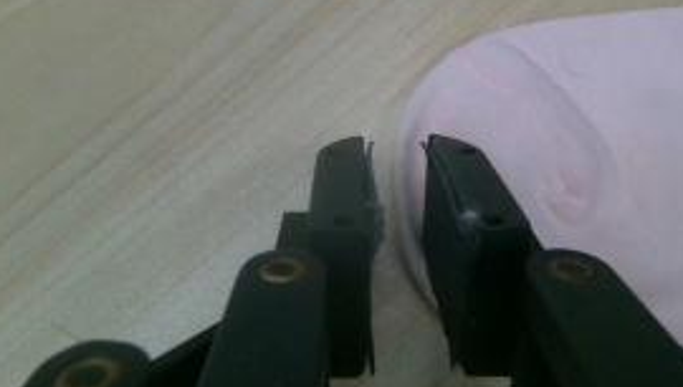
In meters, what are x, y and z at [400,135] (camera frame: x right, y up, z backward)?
(0.012, 0.011, -0.107)

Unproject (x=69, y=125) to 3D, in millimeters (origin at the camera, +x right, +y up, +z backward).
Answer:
(-59, 15, -118)

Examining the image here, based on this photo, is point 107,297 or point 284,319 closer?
point 284,319

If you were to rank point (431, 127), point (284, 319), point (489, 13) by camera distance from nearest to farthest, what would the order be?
1. point (284, 319)
2. point (431, 127)
3. point (489, 13)

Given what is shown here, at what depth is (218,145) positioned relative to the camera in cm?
11.8

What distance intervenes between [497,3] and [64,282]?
0.371 feet

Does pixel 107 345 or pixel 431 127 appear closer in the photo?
pixel 107 345

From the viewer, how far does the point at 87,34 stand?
0.124m

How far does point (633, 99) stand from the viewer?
0.116 meters

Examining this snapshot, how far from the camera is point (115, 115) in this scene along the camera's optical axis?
11.9 centimetres

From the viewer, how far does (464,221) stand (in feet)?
0.251

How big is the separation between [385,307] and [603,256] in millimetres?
41

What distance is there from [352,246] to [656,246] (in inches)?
2.19

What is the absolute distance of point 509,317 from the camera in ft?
0.251

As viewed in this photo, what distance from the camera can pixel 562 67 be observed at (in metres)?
0.106

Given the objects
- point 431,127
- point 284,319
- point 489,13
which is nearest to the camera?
point 284,319

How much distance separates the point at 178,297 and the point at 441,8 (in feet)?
0.286

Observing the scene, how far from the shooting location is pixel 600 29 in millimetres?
126

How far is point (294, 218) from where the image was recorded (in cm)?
8.8

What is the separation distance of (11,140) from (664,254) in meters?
0.130

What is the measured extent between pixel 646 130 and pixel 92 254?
0.111m

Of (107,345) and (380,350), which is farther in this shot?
(380,350)

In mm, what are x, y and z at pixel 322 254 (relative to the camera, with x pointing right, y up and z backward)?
(-3, -8, -75)
